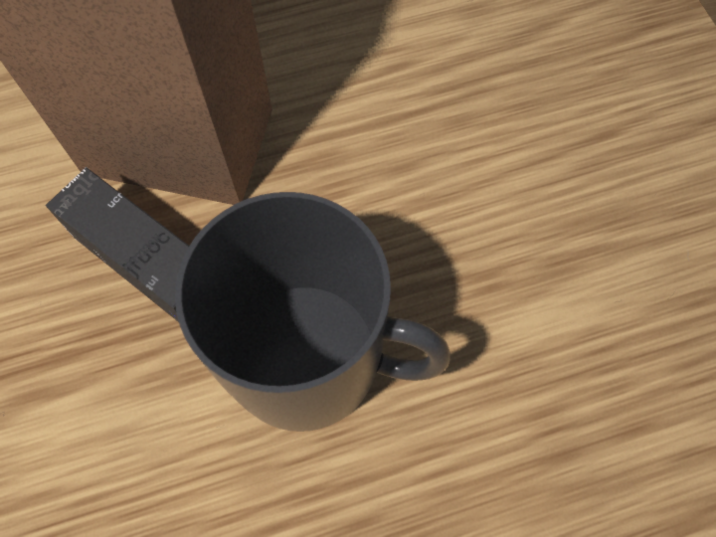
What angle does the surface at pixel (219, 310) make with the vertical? Approx. 2 degrees.
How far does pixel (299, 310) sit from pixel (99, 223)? Approx. 0.11 meters.
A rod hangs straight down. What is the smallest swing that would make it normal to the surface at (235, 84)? Approx. 90 degrees.
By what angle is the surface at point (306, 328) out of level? Approx. 0 degrees.
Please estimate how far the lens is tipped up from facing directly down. Approx. 23 degrees.
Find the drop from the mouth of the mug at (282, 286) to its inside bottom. Approx. 0.10 meters.
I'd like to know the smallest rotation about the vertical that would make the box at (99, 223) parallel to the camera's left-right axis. Approx. 38 degrees.
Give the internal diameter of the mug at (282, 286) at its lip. Approx. 0.08 meters.
